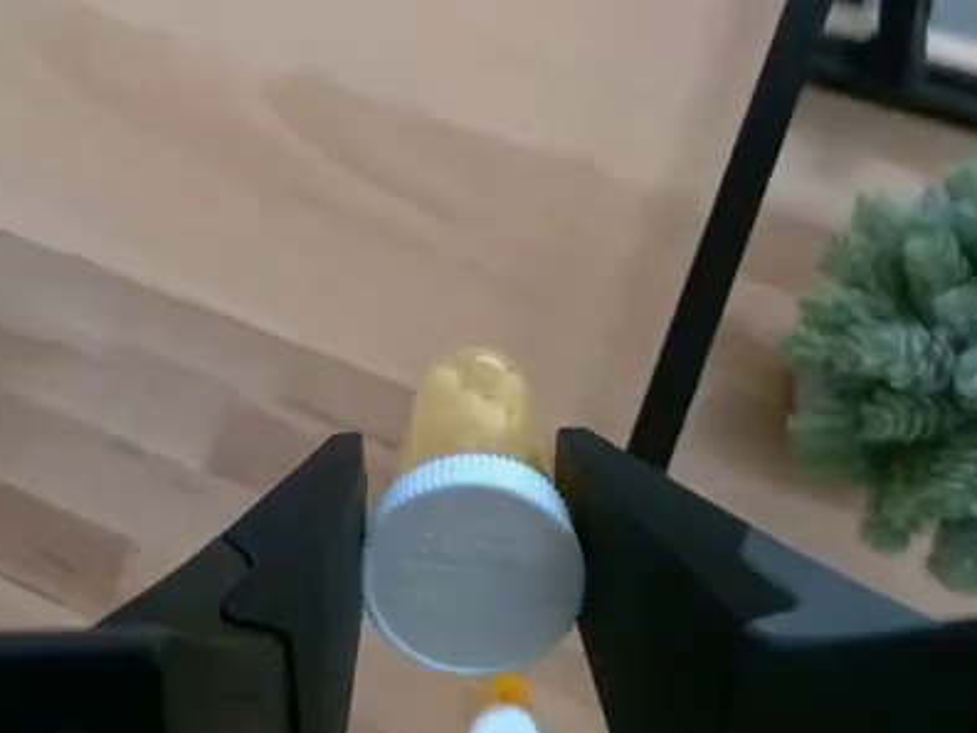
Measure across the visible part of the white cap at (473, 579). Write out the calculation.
Physical size ≈ 2.5 cm
Edges: (473, 455), (473, 675)
Apparent size = 675 − 455 = 220 px
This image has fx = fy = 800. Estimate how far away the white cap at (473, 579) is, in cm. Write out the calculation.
Distance from the camera = focal length × physical size / apparent size = 800 × 2.5 / 220 = 9.1 cm
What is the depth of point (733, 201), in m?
0.199
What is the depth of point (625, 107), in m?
0.239
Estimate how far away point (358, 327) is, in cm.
24.0
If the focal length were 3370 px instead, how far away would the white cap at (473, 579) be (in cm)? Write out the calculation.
Distance from the camera = focal length × physical size / apparent size = 3370 × 2.5 / 220 = 38.3 cm
